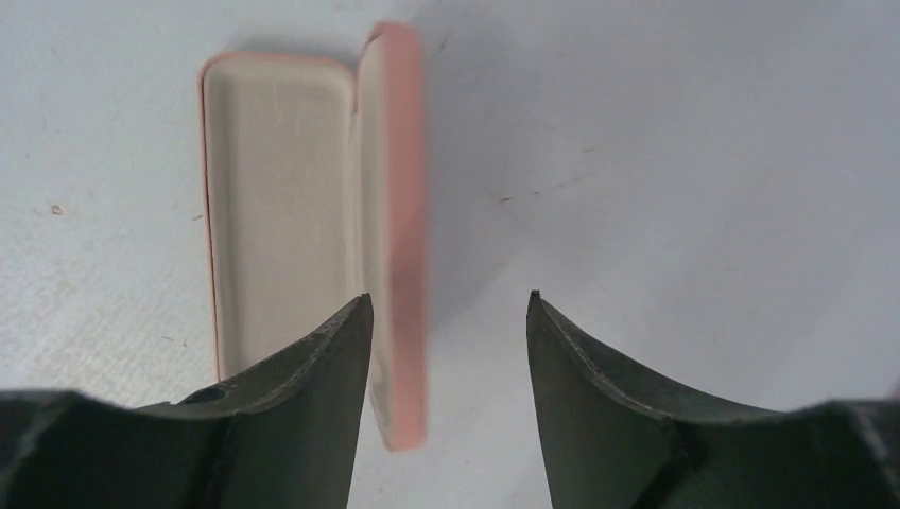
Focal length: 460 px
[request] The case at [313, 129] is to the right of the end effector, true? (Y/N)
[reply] N
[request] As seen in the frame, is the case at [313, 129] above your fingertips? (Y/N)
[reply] Y
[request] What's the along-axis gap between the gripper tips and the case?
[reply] 110 mm
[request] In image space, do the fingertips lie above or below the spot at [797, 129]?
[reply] below
